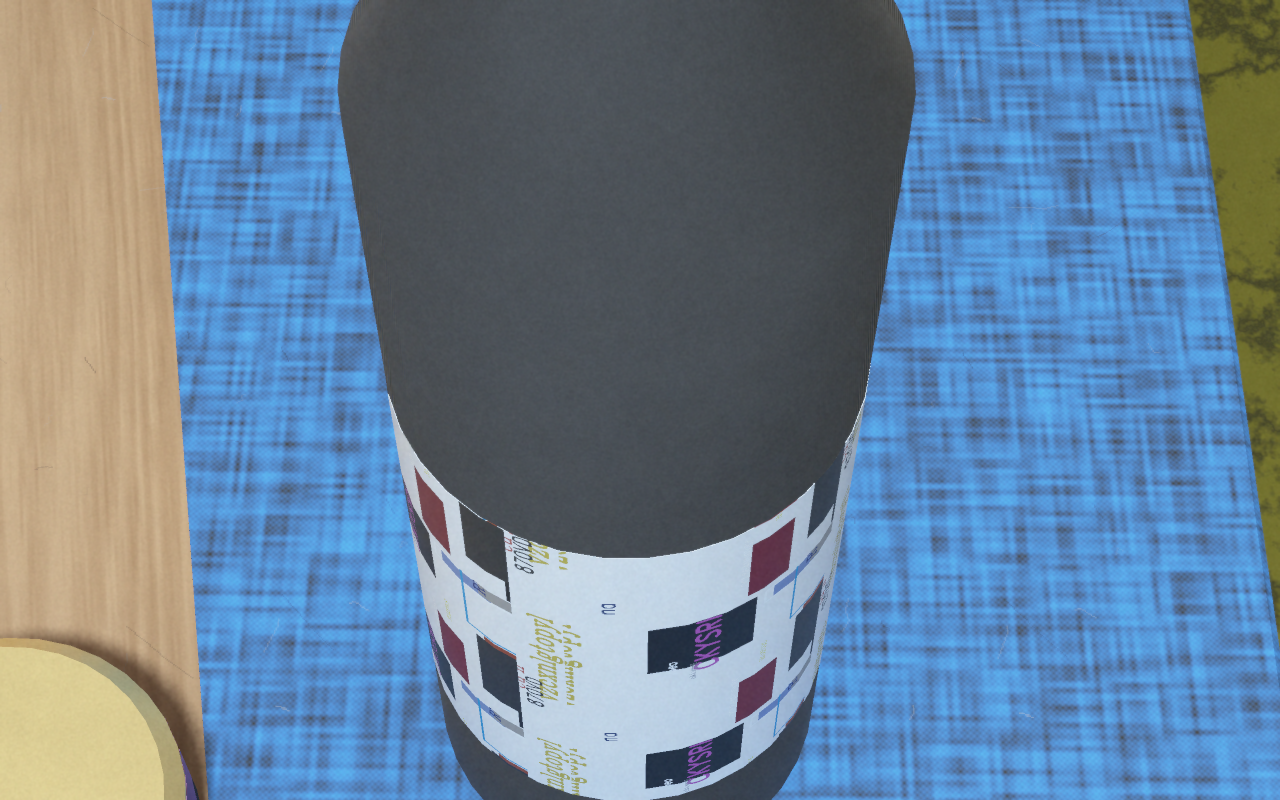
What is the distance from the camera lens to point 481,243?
33.5 centimetres

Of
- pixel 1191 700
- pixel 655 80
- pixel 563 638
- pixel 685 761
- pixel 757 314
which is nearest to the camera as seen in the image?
pixel 655 80

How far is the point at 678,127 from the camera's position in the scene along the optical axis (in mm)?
321

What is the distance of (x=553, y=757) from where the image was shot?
48.8 cm

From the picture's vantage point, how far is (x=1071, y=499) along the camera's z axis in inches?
23.01

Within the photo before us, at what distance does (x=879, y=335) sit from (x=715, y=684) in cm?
17.4

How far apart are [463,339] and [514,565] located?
2.79 inches

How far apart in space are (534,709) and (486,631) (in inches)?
1.08

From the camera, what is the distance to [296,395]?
599 mm

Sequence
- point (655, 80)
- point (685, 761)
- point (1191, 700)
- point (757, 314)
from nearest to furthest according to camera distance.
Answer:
1. point (655, 80)
2. point (757, 314)
3. point (685, 761)
4. point (1191, 700)

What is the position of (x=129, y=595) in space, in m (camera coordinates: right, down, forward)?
(-0.124, 0.047, 0.570)

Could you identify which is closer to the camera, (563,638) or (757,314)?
(757,314)

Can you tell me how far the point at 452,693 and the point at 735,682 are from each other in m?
0.074

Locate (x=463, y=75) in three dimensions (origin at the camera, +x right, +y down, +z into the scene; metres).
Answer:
(-0.024, -0.045, 0.326)

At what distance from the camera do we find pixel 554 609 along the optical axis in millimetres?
425

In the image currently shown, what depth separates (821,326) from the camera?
14.20 inches

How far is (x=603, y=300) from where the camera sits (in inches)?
13.18

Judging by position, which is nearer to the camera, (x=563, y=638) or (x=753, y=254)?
(x=753, y=254)

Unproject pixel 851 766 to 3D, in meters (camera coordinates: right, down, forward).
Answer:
(0.049, 0.085, 0.548)

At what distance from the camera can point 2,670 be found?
522mm

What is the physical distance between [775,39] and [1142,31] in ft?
1.192

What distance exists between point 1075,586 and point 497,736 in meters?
0.158

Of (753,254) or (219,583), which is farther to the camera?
(219,583)
